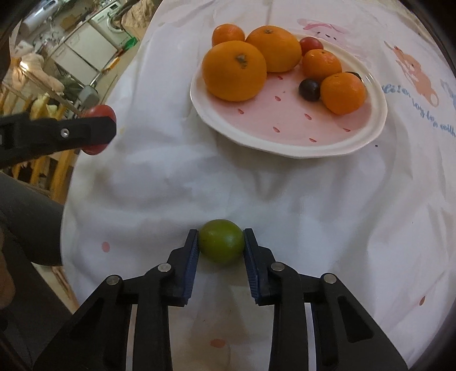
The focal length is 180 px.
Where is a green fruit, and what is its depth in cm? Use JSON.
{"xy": [221, 239], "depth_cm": 10.7}
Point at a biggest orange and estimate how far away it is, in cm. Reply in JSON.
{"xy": [233, 67], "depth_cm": 11.6}
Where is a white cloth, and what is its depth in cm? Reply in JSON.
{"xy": [369, 215], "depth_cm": 9.5}
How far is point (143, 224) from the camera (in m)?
0.140
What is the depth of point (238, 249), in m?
0.108
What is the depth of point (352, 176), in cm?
11.1
